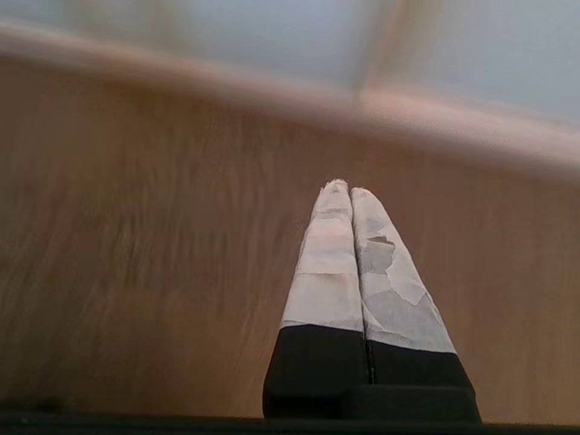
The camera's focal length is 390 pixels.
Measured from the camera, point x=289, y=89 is 729 millimeters away.
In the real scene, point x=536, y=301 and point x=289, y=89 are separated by 638 millimeters, point to point.
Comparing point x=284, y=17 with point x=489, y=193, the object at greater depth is point x=489, y=193.
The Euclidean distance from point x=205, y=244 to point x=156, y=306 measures 133 millimeters.
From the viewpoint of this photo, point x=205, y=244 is 718 millimeters away.
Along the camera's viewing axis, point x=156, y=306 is 684 millimeters out.
